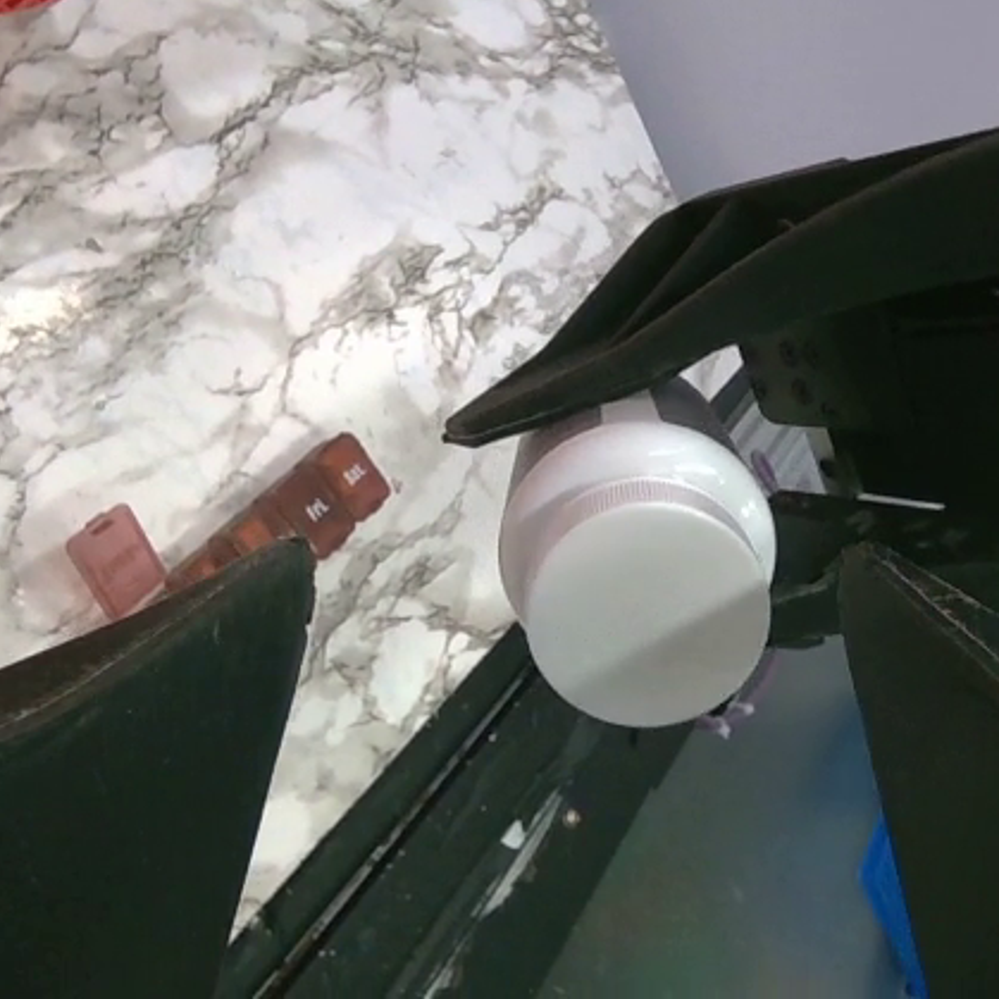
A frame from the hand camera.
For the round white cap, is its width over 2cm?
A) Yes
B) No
A) Yes
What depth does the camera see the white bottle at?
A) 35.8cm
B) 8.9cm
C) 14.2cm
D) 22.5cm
C) 14.2cm
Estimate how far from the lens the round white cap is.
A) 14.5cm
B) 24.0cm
A) 14.5cm
